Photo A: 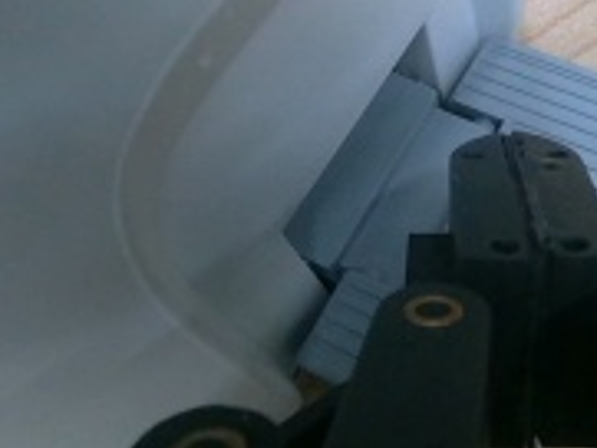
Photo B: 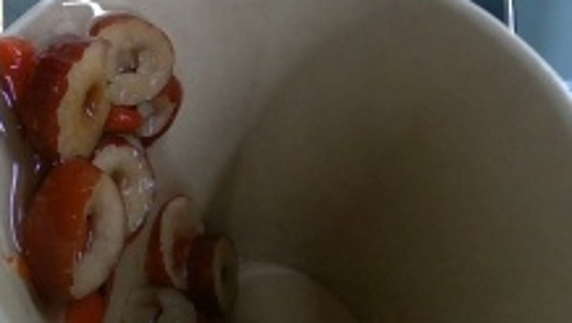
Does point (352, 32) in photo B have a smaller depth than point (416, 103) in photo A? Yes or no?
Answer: yes
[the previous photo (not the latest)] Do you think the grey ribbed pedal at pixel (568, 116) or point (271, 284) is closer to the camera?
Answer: point (271, 284)
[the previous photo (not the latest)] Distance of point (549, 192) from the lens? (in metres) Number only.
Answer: 0.084
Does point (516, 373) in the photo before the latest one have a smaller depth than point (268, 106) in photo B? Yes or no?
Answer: yes
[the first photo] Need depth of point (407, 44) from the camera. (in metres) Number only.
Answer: 0.115
